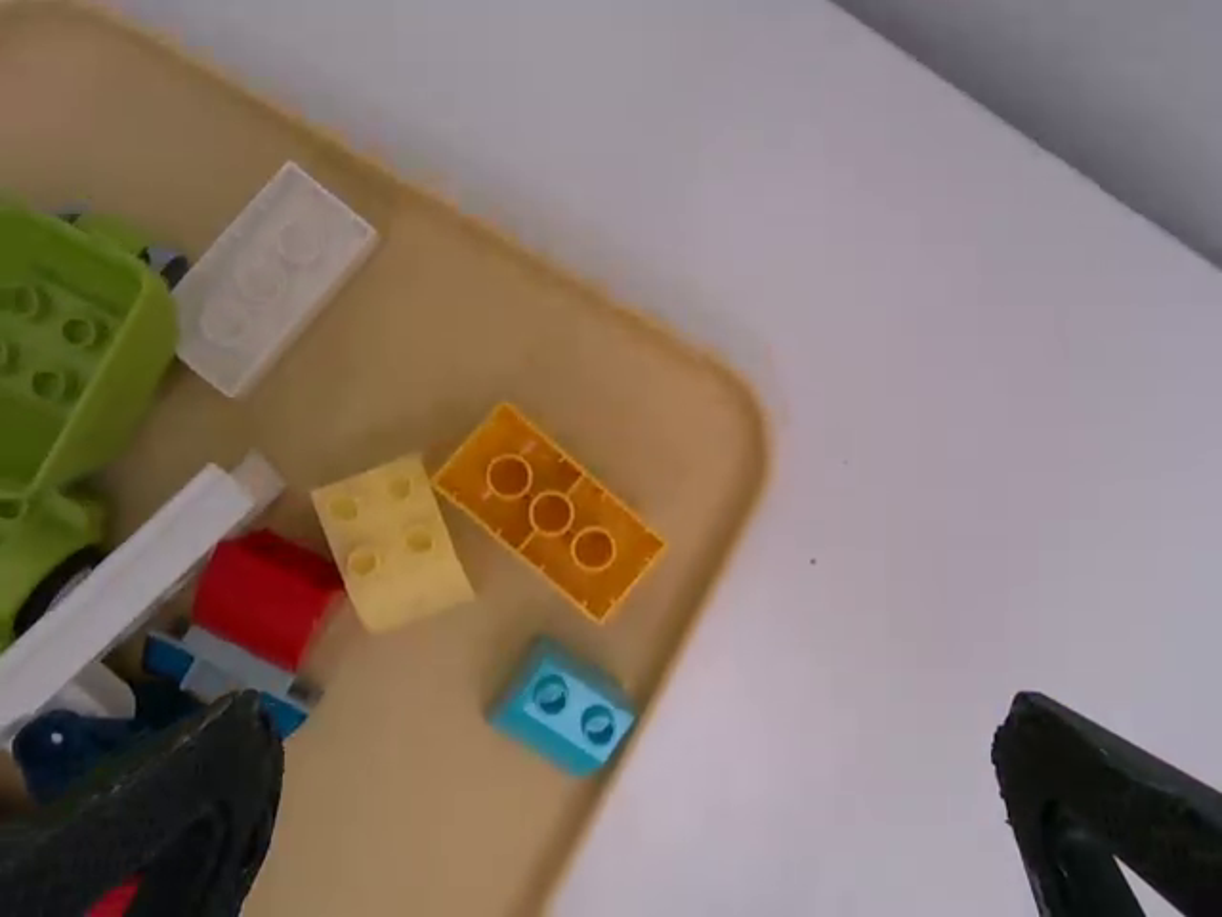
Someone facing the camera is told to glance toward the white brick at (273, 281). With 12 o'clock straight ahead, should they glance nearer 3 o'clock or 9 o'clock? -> 3 o'clock
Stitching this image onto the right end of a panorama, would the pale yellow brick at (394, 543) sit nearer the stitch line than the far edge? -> yes
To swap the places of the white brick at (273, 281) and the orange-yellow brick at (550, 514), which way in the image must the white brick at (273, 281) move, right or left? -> right
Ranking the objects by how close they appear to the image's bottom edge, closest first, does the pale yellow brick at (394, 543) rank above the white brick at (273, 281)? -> yes
